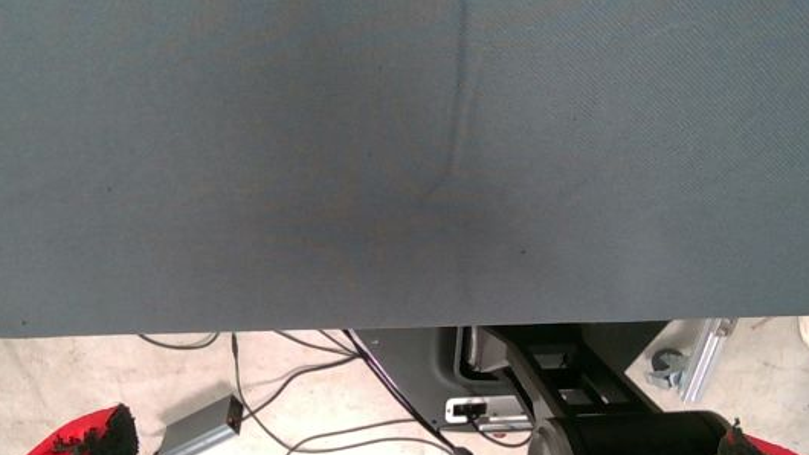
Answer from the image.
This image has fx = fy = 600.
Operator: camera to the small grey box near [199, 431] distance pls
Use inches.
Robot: 53.0 inches
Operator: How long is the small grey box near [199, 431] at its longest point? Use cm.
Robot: 22.1 centimeters
